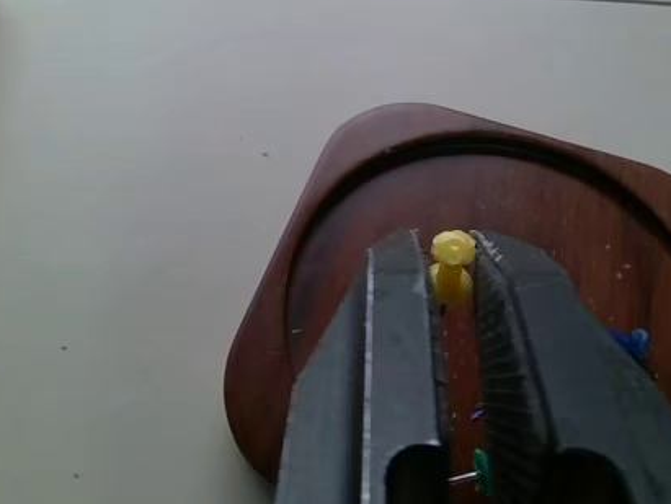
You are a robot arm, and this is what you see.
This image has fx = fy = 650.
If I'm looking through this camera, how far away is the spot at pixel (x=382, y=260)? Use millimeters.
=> 79
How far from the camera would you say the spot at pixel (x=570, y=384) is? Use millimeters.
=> 62
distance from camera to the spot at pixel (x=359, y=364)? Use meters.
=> 0.065
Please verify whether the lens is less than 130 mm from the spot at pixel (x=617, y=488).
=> Yes.
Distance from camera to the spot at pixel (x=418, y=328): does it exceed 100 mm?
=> No.
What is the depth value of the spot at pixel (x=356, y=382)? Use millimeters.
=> 63
